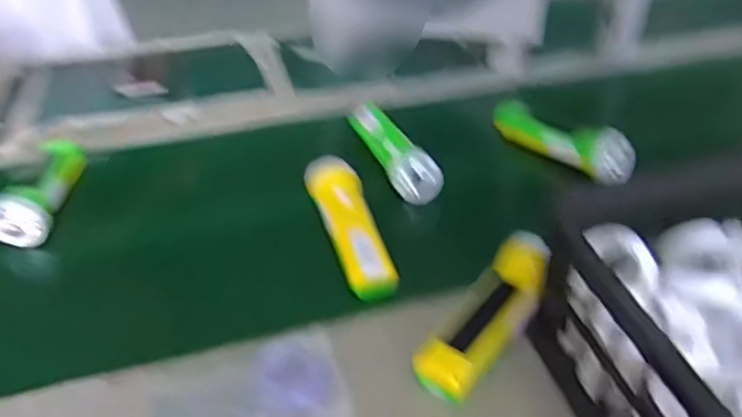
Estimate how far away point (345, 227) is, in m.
0.624
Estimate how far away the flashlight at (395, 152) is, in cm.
76.8
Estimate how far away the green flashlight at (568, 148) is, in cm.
77.3
